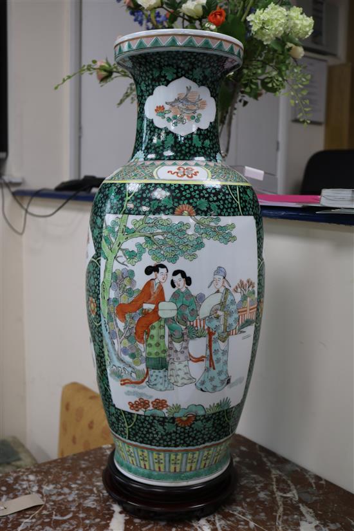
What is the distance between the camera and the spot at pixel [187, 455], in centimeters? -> 119.4
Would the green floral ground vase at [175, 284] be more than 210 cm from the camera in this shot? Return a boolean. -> False
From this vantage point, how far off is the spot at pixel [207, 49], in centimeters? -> 113.1
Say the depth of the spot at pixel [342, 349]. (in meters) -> 1.304
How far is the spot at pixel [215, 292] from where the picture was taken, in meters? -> 1.133
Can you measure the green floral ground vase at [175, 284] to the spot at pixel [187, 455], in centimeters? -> 24.9
